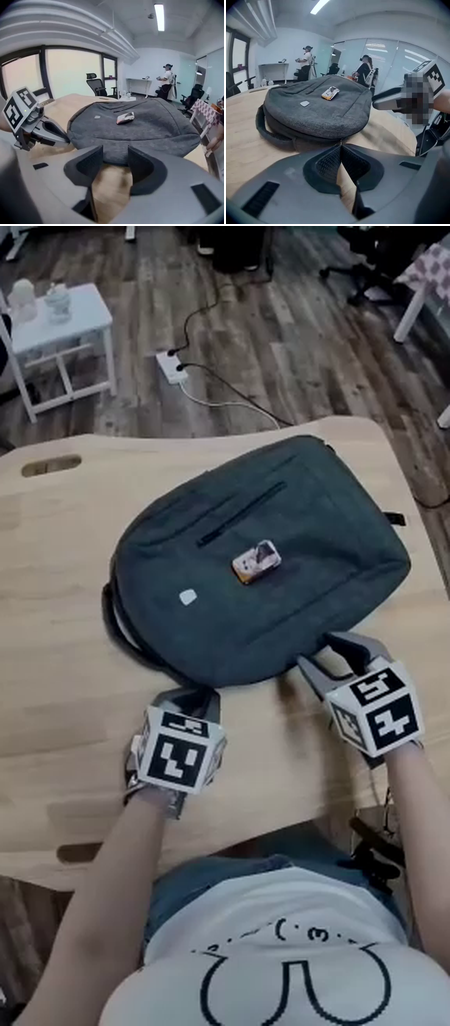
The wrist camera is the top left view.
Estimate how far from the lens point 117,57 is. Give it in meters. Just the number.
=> 2.259
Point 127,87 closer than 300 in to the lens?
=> Yep
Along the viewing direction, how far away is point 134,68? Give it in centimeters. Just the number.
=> 283.9
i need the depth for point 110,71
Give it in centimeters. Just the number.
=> 237.5
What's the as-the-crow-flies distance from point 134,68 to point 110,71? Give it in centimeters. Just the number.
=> 139.4
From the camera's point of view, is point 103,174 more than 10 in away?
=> Nope
